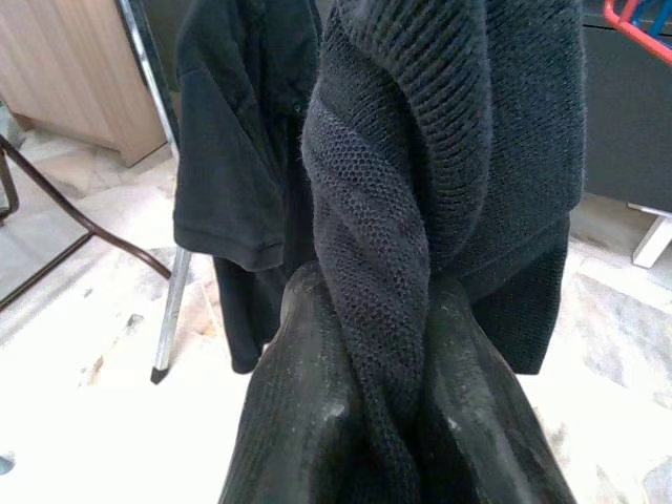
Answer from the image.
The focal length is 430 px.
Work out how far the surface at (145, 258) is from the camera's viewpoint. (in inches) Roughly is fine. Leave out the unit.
36
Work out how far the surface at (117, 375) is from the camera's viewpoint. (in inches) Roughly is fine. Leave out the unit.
32
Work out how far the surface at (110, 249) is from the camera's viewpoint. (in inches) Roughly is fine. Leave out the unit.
41
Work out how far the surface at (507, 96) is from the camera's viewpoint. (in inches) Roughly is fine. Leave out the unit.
3
